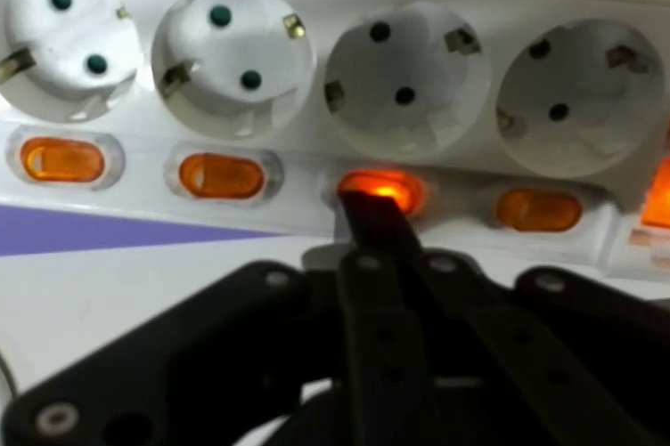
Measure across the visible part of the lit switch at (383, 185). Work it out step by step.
Real span ≈ 2.1 cm
Edges: (349, 173), (424, 199)
Apparent span = √((424 − 349)² + (199 − 173)²) = 79 px
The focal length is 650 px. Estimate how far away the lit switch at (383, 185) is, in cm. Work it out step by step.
Distance from the camera = focal length × real span / apparent span = 650 × 2.1 / 79 = 17.3 cm
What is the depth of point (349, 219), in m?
0.151
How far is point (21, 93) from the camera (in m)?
0.169
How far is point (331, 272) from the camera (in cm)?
13.2
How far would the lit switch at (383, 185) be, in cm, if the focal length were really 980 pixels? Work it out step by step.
Distance from the camera = focal length × real span / apparent span = 980 × 2.1 / 79 = 26.1 cm
